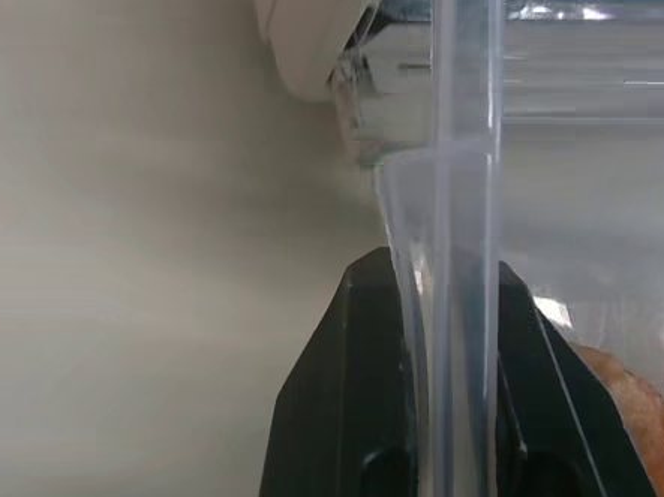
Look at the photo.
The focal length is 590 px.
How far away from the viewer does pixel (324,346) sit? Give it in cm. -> approx. 6.7 centimetres
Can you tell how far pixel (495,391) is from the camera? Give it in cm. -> approx. 6.5 centimetres
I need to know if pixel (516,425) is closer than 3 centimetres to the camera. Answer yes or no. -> no
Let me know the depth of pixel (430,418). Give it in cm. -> approx. 6.8 centimetres
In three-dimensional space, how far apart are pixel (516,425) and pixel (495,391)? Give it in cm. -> approx. 0.5 centimetres
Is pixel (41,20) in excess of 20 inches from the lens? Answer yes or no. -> no
